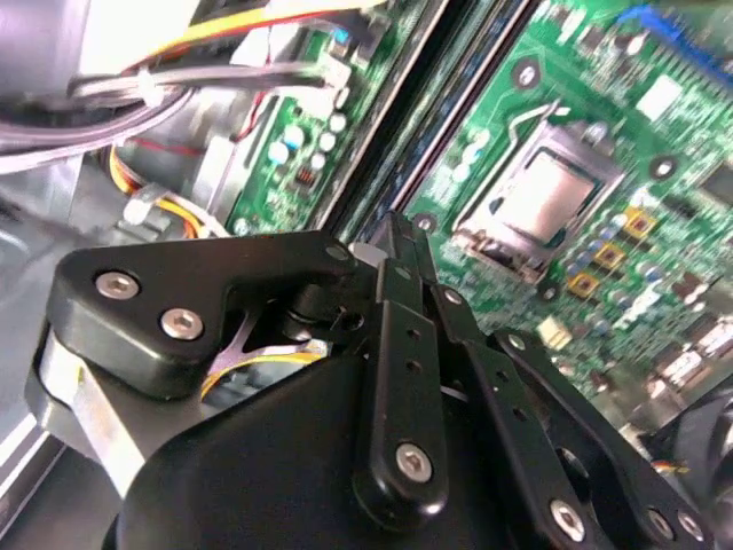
(1) In terms of distance from the camera, by what margin does the spot at pixel column 616, row 170 exceed the spot at pixel column 370, row 340 in m? Number only.
Solution: 0.096
(2) In terms of distance from the camera, by what margin does the spot at pixel column 654, row 410 exceed the spot at pixel column 341, row 190 in m? Number only.
Solution: 0.038
(3) In terms of distance from the camera, by what margin does the spot at pixel column 497, row 230 exceed the spot at pixel column 86, row 213 in m? Number only.
Solution: 0.028
(4) How far is it from the spot at pixel column 497, row 230 over to the spot at pixel column 341, row 190 in m? Number only.
Solution: 0.075
(5) Less than 0.1 m between the lens and the spot at pixel column 386, row 236? (yes/no)
Solution: No
(6) Not the pixel distance, the real one: how far is the spot at pixel column 386, row 236 from the spot at pixel column 370, row 340 in m? Number only.
Solution: 0.068
(7) What's the as-the-crow-flies distance from the spot at pixel column 616, row 170 to the spot at pixel column 86, row 213 in m? Number only.
Solution: 0.220
